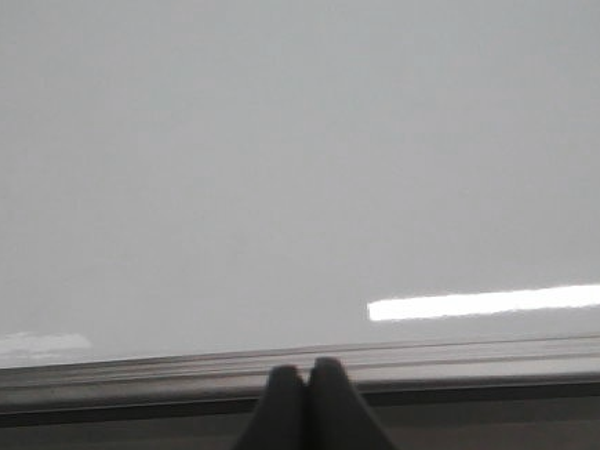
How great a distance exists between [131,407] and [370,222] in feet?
0.470

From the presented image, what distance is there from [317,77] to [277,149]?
41mm

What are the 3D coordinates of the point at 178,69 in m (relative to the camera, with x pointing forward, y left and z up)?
(0.348, 0.062, 0.079)

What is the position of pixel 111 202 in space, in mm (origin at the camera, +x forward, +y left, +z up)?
(343, 95, 11)

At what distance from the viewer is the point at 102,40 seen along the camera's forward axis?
359 millimetres

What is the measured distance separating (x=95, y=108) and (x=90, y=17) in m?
0.051

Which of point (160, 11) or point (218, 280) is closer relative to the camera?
point (218, 280)

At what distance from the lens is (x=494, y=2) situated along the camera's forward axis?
0.321 m

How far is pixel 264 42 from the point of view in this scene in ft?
1.118

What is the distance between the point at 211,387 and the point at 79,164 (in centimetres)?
13.4

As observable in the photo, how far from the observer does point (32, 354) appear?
1.109 ft

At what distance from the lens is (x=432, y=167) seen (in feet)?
1.032

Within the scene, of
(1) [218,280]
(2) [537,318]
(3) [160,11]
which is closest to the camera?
(2) [537,318]

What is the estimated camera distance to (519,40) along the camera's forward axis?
0.316 meters

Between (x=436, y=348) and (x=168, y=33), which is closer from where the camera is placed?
(x=436, y=348)

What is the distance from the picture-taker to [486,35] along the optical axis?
0.319 meters

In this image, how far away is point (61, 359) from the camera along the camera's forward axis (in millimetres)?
334

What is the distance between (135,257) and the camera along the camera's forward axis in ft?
1.101

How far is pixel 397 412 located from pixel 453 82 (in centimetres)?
15.7

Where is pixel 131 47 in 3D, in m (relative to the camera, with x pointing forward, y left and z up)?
(0.355, 0.088, 0.092)

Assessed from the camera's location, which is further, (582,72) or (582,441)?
(582,441)

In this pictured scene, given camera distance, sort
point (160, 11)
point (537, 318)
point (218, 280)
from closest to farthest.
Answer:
point (537, 318), point (218, 280), point (160, 11)

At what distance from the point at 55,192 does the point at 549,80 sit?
0.248 metres
